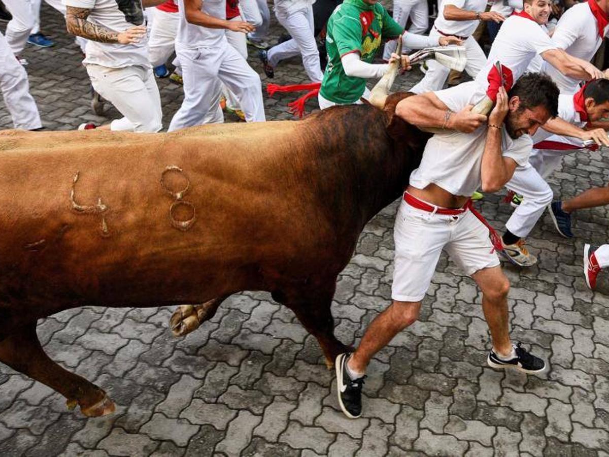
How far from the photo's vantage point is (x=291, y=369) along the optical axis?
4.38 m

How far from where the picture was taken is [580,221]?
6177 mm

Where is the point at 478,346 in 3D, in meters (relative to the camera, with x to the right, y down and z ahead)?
(1.17, 0.79, 4.63)

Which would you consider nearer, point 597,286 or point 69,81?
point 597,286

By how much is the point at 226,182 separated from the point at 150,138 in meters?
0.43

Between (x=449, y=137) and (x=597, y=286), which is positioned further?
(x=597, y=286)

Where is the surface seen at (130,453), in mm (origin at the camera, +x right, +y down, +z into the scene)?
(-963, 1246, 3805)

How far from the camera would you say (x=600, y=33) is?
241 inches

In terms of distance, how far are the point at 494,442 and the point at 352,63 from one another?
2.86 meters

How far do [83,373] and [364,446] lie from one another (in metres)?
1.81

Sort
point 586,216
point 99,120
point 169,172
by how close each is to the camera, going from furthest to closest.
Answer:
point 99,120 → point 586,216 → point 169,172

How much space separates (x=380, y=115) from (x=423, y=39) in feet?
7.87

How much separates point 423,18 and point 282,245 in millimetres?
6398

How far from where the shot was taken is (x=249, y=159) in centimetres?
325

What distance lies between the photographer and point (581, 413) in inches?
163

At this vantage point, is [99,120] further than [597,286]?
Yes

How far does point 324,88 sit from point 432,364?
8.30ft

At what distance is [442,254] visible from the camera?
560cm

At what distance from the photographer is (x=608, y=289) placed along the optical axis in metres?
5.30

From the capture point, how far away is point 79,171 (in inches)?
120

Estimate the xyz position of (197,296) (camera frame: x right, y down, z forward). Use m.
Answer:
(-0.55, 0.35, 3.51)

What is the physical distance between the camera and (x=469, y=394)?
4.24 m

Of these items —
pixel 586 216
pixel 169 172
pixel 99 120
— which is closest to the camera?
pixel 169 172
